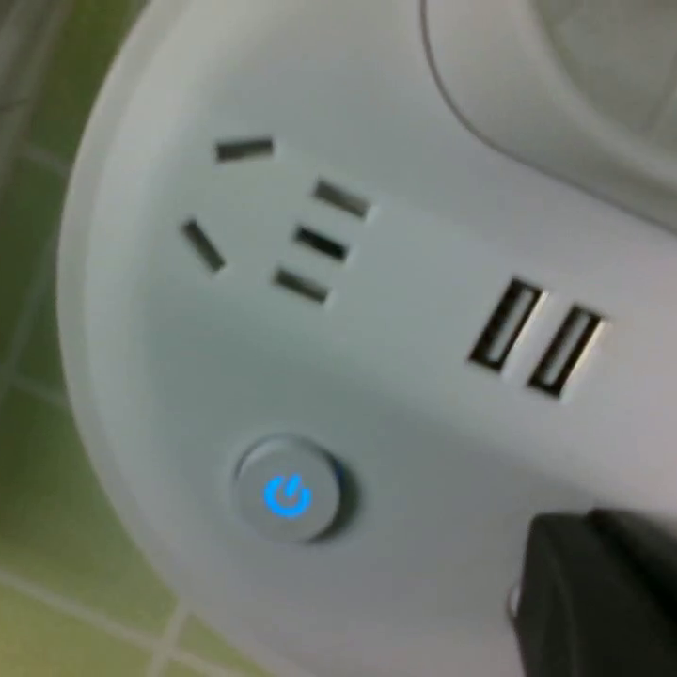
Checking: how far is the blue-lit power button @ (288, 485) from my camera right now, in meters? 0.120 meters or so.
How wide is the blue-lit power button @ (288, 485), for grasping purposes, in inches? I'd estimate 0.6 inches.
